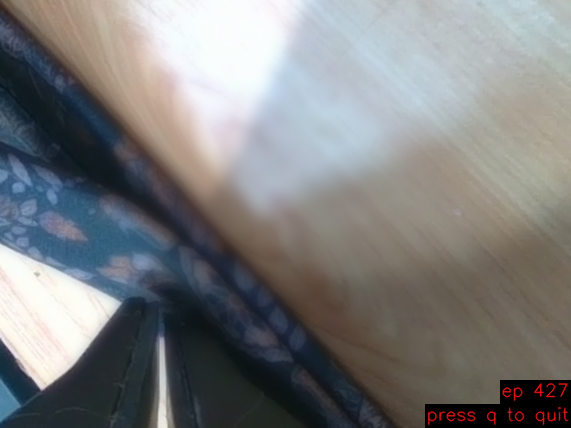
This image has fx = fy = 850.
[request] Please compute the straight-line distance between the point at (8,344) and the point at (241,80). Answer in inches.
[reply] 7.2 inches
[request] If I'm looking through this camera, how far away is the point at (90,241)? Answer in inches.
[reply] 5.3 inches
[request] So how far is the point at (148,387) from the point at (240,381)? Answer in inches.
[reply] 0.8 inches
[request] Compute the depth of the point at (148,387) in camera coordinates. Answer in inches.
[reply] 4.6 inches
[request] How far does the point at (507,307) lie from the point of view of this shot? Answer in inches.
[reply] 3.8 inches
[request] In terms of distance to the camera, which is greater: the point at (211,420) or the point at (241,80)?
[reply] The point at (241,80)
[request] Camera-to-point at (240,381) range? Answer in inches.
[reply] 4.0 inches
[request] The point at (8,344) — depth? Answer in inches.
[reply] 10.3 inches
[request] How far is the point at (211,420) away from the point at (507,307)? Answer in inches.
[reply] 1.4 inches
